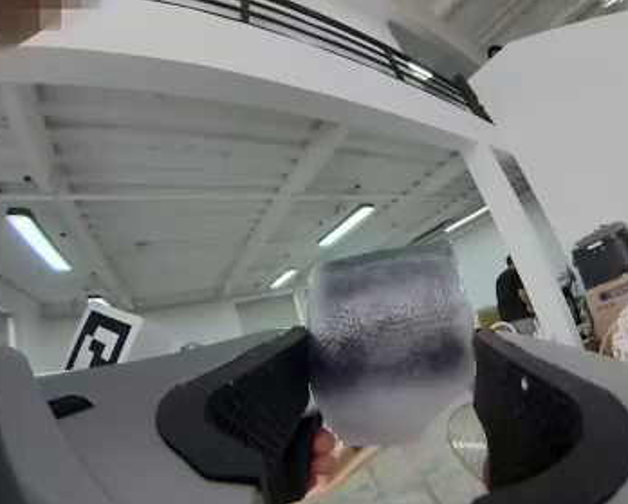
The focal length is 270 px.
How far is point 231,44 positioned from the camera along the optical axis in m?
1.101

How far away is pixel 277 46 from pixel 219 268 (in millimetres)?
3535

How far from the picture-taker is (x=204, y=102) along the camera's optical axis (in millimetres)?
1498

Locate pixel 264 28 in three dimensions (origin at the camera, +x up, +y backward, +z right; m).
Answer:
(1.499, -1.527, -0.429)

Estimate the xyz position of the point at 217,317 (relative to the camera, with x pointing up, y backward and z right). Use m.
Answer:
(-1.302, -5.562, -1.925)

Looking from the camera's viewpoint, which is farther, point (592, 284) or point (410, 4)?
point (410, 4)

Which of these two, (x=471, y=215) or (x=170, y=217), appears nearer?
(x=170, y=217)

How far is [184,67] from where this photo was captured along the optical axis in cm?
98.6

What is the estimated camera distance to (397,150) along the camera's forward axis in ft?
7.869

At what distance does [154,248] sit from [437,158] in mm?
3466

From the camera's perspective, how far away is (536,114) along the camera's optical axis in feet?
6.791

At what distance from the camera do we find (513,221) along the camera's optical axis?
1.899 metres

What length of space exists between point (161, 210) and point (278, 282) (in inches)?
117.92

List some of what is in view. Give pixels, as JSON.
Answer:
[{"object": "dimpled glass cup", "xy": [388, 345]}]

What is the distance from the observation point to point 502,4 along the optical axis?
10.240 ft

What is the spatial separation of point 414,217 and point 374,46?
3067mm

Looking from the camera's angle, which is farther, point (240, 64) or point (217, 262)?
point (217, 262)

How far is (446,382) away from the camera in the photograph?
0.089m
